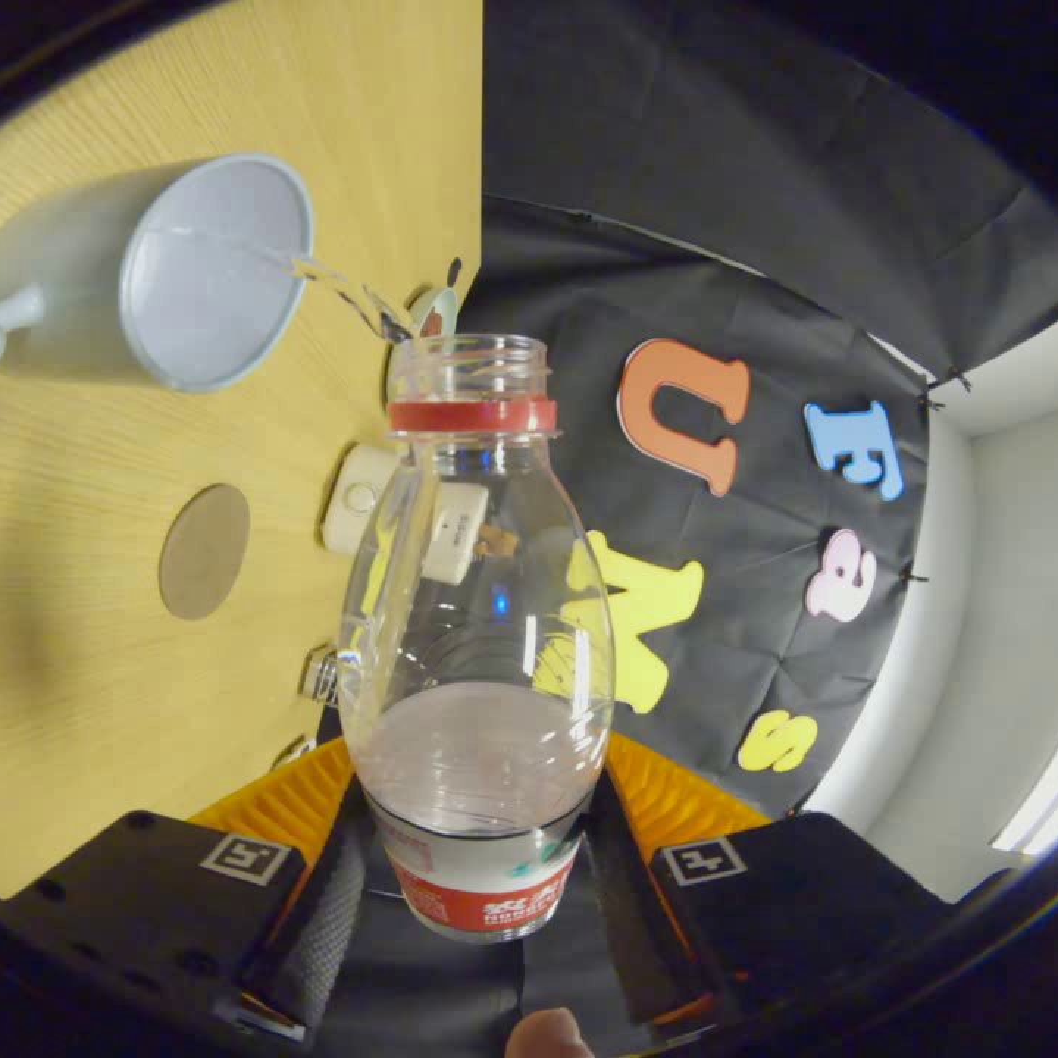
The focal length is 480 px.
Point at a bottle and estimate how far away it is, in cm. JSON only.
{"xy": [475, 648], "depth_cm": 8.9}
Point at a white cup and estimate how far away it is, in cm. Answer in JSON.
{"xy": [188, 313], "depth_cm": 9.2}
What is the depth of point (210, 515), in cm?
31.3
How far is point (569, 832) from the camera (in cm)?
10.0
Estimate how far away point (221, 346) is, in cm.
11.2
